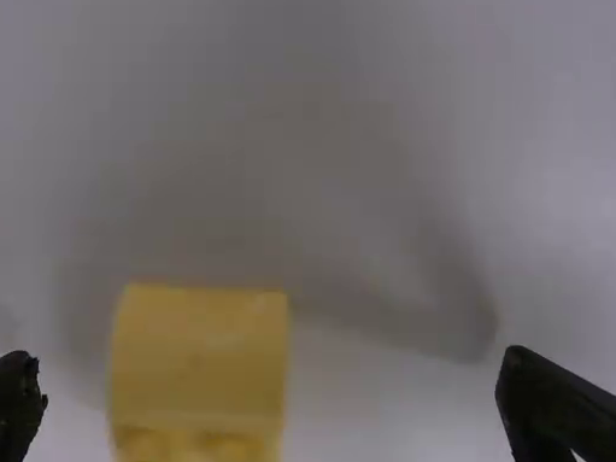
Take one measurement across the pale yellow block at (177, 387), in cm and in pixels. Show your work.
Real span ≈ 3.0 cm
Endpoints: (110, 384), (284, 392)
Apparent span = √((284 - 110)² + (392 - 384)²) = 174 px
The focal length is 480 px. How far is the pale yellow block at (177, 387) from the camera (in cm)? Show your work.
Depth = focal length × real span / apparent span = 480 × 3.0 / 174 = 8.3 cm
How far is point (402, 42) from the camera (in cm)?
7.0
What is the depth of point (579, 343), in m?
0.098
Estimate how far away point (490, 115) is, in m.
0.075
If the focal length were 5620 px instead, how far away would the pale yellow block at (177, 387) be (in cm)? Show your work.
Depth = focal length × real span / apparent span = 5620 × 3.0 / 174 = 96.9 cm
